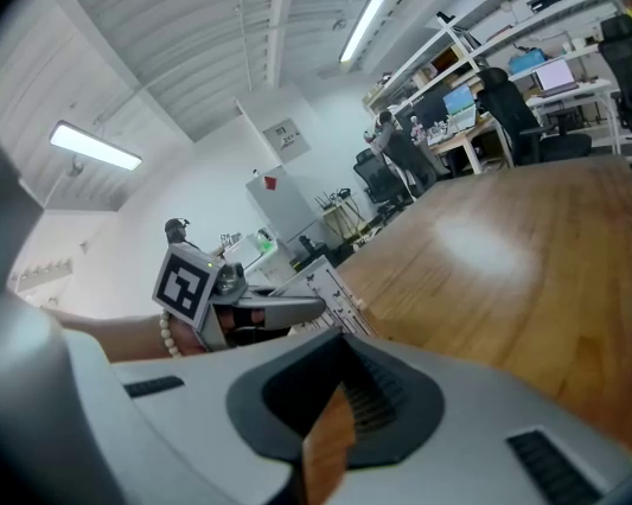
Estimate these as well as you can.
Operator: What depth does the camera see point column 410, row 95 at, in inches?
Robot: Estimated at 88.2 in.
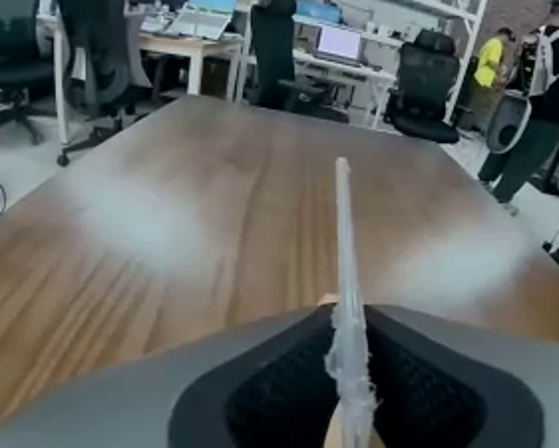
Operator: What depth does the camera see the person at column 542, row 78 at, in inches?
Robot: Estimated at 47.9 in.
